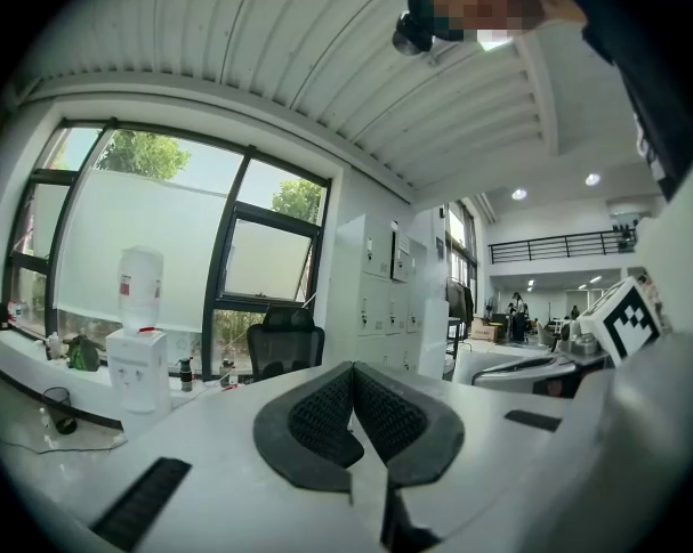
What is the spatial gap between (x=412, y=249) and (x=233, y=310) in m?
1.695

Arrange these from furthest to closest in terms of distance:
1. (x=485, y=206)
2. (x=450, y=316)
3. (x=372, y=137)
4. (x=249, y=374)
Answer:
(x=485, y=206), (x=450, y=316), (x=372, y=137), (x=249, y=374)

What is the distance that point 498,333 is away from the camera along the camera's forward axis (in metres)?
3.994

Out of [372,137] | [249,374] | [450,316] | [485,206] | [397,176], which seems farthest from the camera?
[485,206]

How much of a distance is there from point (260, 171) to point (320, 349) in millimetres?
1764

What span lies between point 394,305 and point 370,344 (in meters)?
0.379

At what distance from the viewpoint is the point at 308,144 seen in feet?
4.771

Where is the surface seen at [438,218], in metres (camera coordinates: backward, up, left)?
(-3.017, 1.137, -1.781)

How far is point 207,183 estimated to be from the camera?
3.916ft

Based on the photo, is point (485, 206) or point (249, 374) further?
point (485, 206)

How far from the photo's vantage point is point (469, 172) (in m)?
1.673

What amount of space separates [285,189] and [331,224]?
62.8 centimetres

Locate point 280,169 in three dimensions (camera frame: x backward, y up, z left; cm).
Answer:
(-162.0, 115.5, 70.7)

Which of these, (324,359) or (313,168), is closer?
(324,359)

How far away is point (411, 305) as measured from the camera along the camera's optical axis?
1481mm

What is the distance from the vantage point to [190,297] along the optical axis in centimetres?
108.7

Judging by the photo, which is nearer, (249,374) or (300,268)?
(249,374)

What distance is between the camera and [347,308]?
121.8 cm

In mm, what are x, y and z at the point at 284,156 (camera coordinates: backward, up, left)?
(-1550, 1260, 643)

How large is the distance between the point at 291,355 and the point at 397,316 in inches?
34.33

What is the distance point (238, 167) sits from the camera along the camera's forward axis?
1.352 meters

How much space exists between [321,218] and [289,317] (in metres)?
1.152

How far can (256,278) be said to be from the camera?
5.220ft
